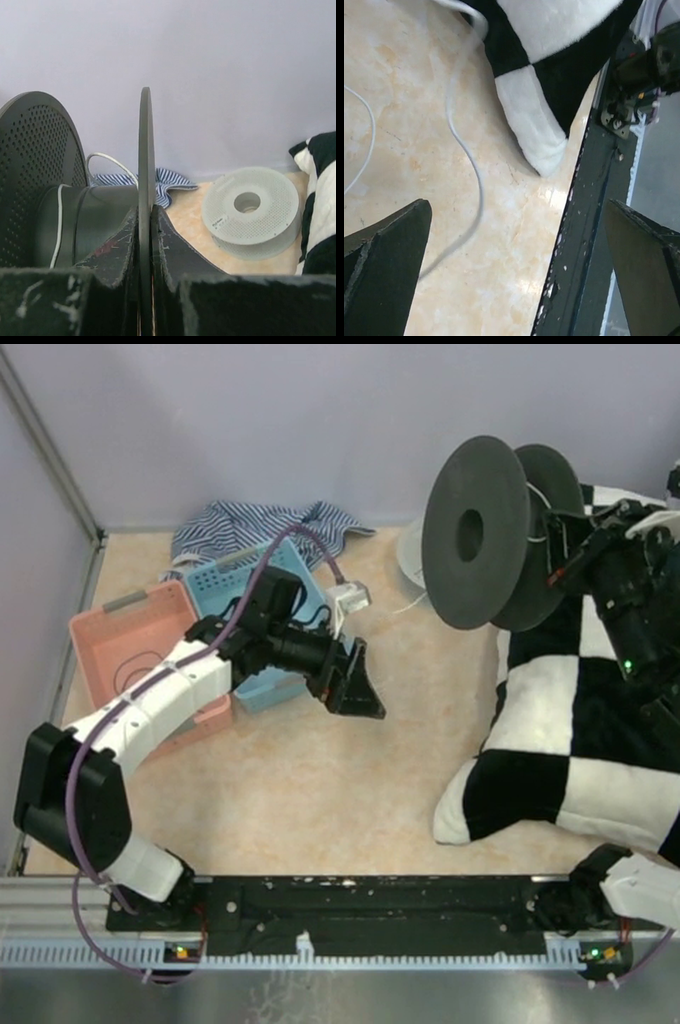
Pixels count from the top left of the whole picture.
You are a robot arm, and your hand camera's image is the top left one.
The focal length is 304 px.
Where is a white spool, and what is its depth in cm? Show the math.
Location: (253, 214)
Opposite edges: (205, 226), (301, 202)
Span in pixels = sqrt((301 - 205)**2 + (226 - 202)**2) = 99 px
Actual span ~ 19.4 cm
Distance = focal length * actual span / span in pixels = 304 * 19.4 / 99 = 59.6 cm
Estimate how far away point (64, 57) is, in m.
0.667
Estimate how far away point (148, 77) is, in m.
0.663
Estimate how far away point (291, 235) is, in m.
0.597
